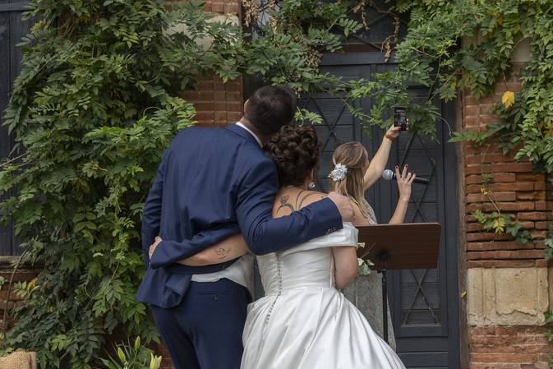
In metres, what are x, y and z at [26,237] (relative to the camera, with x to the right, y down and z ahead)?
(-1.87, 0.40, 7.39)

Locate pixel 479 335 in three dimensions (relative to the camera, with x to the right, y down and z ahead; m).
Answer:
(1.50, 1.12, 7.18)

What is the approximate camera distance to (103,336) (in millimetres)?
7154

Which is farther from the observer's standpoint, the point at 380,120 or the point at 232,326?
the point at 380,120

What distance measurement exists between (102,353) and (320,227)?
3518 mm

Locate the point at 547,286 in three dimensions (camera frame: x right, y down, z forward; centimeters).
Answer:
(199, 75, 711)

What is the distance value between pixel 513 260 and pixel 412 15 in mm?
1987

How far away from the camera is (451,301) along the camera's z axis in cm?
753

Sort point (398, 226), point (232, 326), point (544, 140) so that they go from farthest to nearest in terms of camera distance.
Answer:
point (544, 140)
point (398, 226)
point (232, 326)

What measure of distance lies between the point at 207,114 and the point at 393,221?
1.87 metres

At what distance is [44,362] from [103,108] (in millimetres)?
1838

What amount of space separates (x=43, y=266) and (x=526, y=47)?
3964mm

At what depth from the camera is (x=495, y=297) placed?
23.5 ft

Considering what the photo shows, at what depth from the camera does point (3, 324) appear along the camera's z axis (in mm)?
7340

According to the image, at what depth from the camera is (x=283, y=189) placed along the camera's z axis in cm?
444

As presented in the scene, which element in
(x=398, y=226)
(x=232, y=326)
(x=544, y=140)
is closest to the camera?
(x=232, y=326)

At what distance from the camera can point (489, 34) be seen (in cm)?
714

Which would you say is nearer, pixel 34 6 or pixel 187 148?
pixel 187 148

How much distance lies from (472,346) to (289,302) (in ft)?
10.9

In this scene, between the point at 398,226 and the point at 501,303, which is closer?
the point at 398,226

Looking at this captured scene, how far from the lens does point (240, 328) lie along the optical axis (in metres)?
4.36

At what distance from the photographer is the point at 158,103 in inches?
286

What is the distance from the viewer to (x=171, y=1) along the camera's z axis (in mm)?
7452
